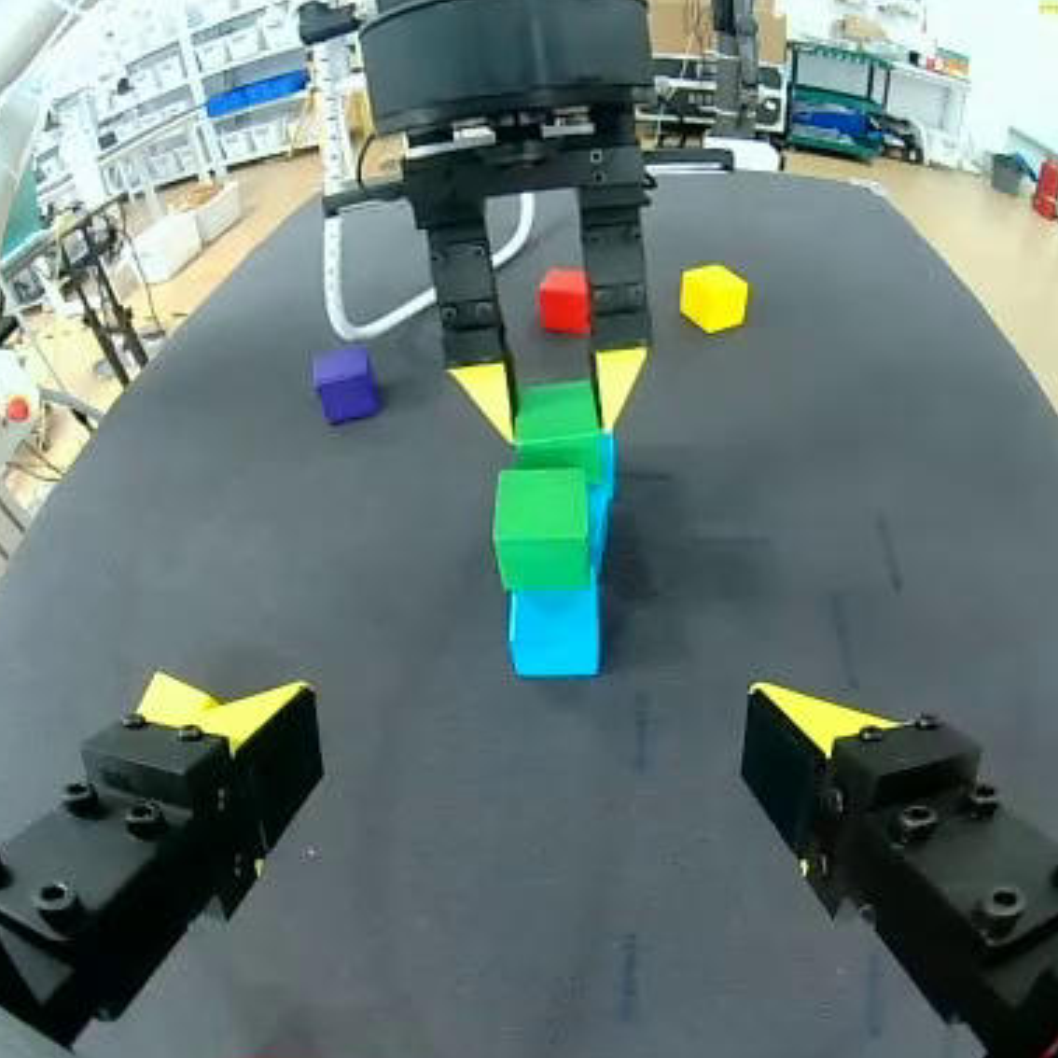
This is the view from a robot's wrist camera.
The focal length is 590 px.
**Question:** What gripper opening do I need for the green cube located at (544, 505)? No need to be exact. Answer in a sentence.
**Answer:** It's about 0.03 m across.

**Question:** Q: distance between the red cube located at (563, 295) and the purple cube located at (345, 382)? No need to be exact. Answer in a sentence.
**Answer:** They're about 0.14 m apart.

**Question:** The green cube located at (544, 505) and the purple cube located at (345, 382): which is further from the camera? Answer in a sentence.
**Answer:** It's the purple cube.

